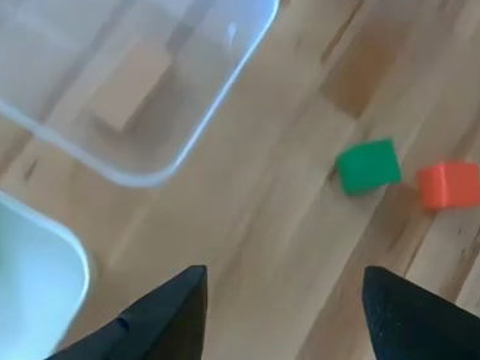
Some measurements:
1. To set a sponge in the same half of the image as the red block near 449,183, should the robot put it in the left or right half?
Right.
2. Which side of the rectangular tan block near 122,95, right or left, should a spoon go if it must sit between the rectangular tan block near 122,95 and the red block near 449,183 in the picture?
Right.
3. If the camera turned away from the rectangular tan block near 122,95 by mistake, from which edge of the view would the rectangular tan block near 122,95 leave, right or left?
Left.
